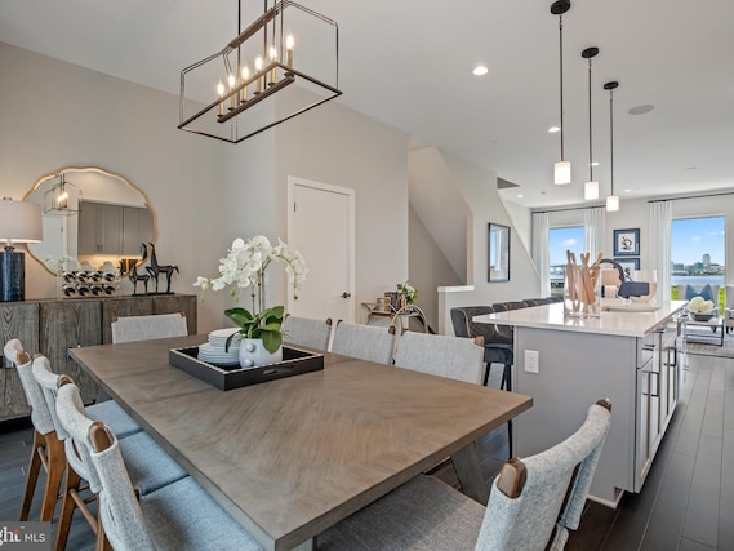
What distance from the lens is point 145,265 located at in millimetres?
3837

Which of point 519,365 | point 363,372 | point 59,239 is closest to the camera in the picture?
point 363,372

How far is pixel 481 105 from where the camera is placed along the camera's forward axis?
4342mm

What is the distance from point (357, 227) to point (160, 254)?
77.9 inches

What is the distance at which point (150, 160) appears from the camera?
3882 mm

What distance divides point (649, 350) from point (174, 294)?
11.9 feet

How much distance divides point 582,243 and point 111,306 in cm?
1047

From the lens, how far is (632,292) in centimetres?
369

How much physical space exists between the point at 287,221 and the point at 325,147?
934 millimetres

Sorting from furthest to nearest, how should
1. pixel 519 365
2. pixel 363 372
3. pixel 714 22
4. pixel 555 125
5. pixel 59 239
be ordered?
1. pixel 555 125
2. pixel 59 239
3. pixel 714 22
4. pixel 519 365
5. pixel 363 372

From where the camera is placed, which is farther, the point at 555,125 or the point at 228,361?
the point at 555,125

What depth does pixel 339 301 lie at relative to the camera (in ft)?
14.1

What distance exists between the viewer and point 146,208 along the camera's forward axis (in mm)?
3855

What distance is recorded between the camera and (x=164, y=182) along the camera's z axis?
398cm

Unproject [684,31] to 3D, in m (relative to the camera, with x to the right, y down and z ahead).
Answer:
(2.32, -1.79, 2.97)

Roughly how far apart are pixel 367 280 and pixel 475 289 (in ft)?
7.70

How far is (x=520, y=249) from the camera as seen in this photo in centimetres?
770

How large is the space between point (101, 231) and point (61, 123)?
909mm

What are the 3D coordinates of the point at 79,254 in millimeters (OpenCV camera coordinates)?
(-2444, -176, 3534)

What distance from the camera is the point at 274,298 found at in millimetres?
3797

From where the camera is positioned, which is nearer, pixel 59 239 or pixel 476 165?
pixel 59 239

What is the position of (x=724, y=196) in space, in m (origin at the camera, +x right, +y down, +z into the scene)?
(7.56, -1.67, 8.56)

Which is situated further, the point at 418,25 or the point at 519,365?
the point at 418,25
